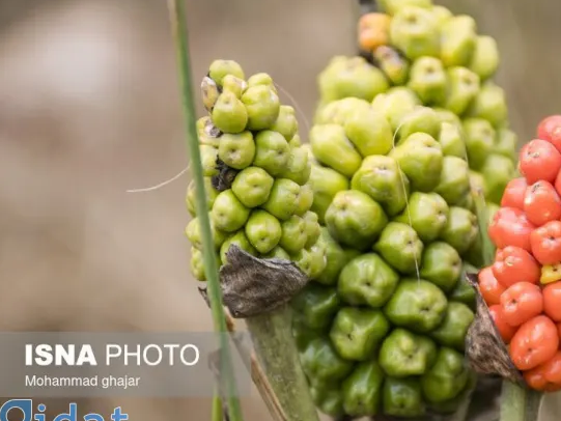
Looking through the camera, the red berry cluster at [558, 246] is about thirty-one centimetres away.
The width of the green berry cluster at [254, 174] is three centimetres.
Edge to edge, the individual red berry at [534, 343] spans one centimetre.
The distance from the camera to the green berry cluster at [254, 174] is thirty-one centimetres.
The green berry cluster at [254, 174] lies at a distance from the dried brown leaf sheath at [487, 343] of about seven centimetres.
